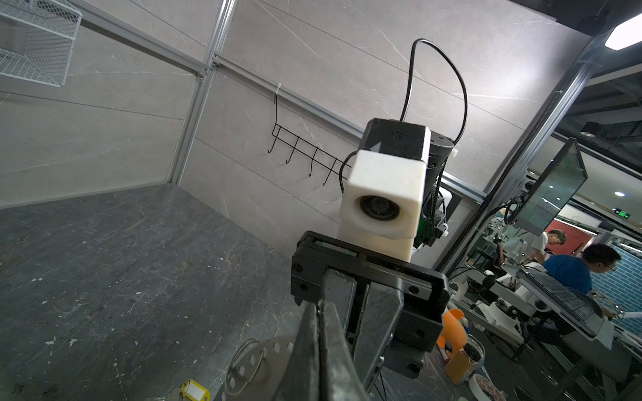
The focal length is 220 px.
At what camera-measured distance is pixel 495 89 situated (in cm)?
63.9

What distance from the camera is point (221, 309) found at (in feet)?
1.663

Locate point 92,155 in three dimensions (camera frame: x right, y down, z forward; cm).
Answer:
(-61.9, -8.7, 60.5)

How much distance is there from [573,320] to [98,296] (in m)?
0.921

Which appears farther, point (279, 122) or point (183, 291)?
point (279, 122)

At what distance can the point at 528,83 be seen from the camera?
619mm

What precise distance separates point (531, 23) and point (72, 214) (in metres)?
1.255

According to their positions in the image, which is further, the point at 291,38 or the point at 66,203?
the point at 291,38

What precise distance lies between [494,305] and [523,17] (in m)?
1.137

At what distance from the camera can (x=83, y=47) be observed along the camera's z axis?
493 mm

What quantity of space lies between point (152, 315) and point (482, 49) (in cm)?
100.2

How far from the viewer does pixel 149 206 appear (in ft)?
2.259

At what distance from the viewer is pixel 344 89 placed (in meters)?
0.733

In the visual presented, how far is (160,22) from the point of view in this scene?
61.1 cm

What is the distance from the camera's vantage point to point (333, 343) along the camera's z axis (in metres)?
0.071

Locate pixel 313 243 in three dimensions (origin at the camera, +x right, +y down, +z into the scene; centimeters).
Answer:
(-0.5, 3.5, 15.9)

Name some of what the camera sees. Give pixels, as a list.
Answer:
- yellow-tagged key (194, 390)

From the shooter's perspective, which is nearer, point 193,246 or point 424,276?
point 424,276
